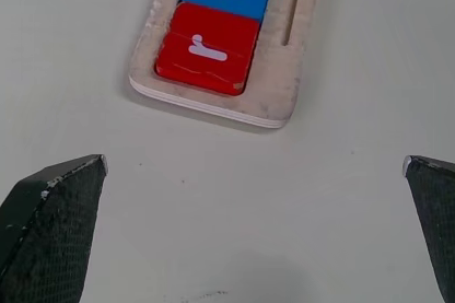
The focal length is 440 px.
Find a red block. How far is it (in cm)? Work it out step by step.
Position in the image: (207, 49)
Edge pixels: (165, 38), (251, 59)
Apparent span = sqrt((251 - 165)^2 + (59 - 38)^2) = 89 px
Real span ≈ 3.1 cm
Depth = focal length * real span / apparent span = 440 * 3.1 / 89 = 15.3 cm
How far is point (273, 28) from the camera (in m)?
0.162
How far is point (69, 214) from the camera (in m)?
0.081
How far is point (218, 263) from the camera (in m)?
0.130
